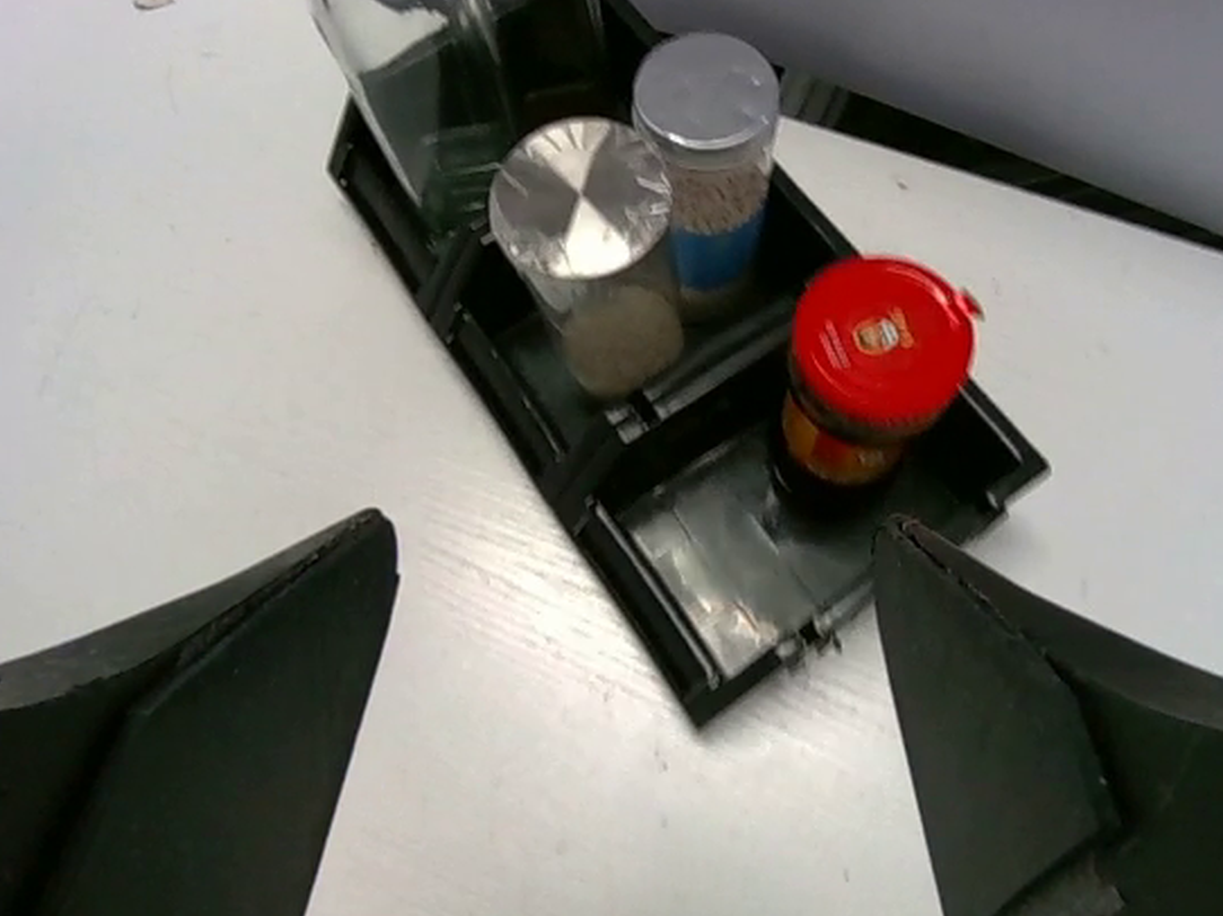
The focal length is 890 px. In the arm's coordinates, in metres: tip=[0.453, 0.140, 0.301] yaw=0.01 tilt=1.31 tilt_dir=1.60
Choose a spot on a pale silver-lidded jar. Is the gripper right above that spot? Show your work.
Pale silver-lidded jar: pixel (587, 253)
Where the gripper would land: (683, 711)
Offset right in the image ≈ -0.031 m
Offset up in the image ≈ 0.142 m
Image right, in the arm's axes = (cos(yaw), sin(yaw)) = (cos(0.01), sin(0.01)) = (1.000, 0.010)
Image up, in the arm's axes = (-sin(yaw), cos(yaw)) = (-0.010, 1.000)
Move = offset right × image right + offset up × image up = -0.031 × (1.000, 0.010) + 0.142 × (-0.010, 1.000) = (-0.032, 0.142) m
Goal = tip + move = (0.453, 0.140) + (-0.032, 0.142) = (0.421, 0.282) m
Length of the move = √((-0.032)² + 0.142²) = 0.146 m
Lined up (within 0.02 m)? 0.146 ≥ 0.02, so no
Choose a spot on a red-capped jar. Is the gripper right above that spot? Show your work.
Red-capped jar: pixel (874, 368)
Where the gripper would land: (683, 711)
Offset right in the image ≈ 0.072 m
Offset up in the image ≈ 0.105 m
Image right, in the arm's axes = (cos(yaw), sin(yaw)) = (cos(0.01), sin(0.01)) = (1.000, 0.010)
Image up, in the arm's axes = (-sin(yaw), cos(yaw)) = (-0.010, 1.000)
Move = offset right × image right + offset up × image up = 0.072 × (1.000, 0.010) + 0.105 × (-0.010, 1.000) = (0.071, 0.106) m
Goal = tip + move = (0.453, 0.140) + (0.071, 0.106) = (0.524, 0.246) m
Length of the move = √(0.071² + 0.106²) = 0.128 m
Lined up (within 0.02 m)? 0.128 ≥ 0.02, so no
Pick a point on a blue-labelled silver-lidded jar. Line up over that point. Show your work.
Blue-labelled silver-lidded jar: pixel (707, 165)
Where the gripper would land: (683, 711)
Offset right in the image ≈ 0.013 m
Offset up in the image ≈ 0.193 m
Image right, in the arm's axes = (cos(yaw), sin(yaw)) = (cos(0.01), sin(0.01)) = (1.000, 0.010)
Image up, in the arm's axes = (-sin(yaw), cos(yaw)) = (-0.010, 1.000)
Move = offset right × image right + offset up × image up = 0.013 × (1.000, 0.010) + 0.193 × (-0.010, 1.000) = (0.011, 0.193) m
Goal = tip + move = (0.453, 0.140) + (0.011, 0.193) = (0.464, 0.333) m
Length of the move = √(0.011² + 0.193²) = 0.193 m
Lined up before moving (within 0.02 m)? 0.193 ≥ 0.02, so no
